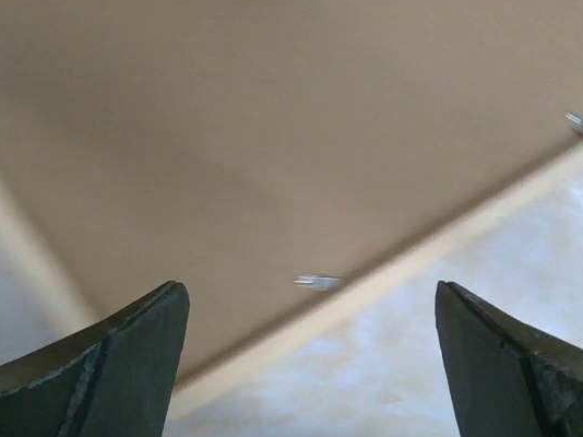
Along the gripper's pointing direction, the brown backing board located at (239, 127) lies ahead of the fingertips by 11.9 cm.
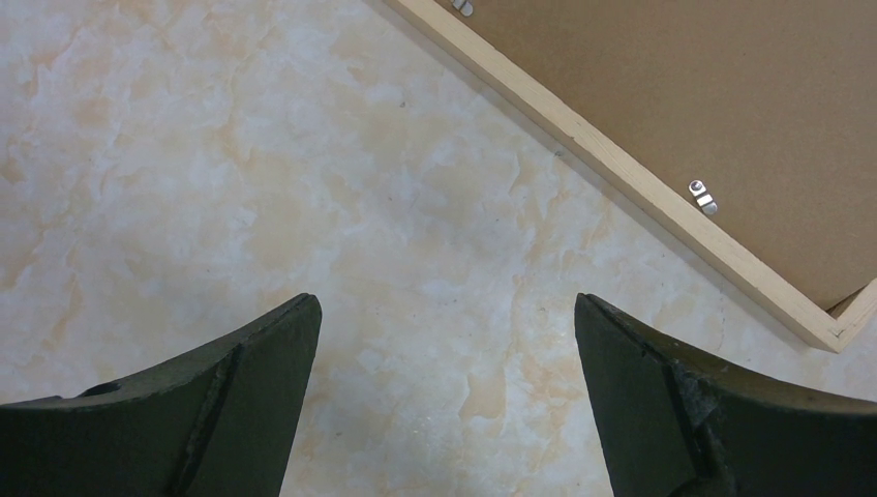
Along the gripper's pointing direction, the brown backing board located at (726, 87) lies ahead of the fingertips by 18.3 cm.
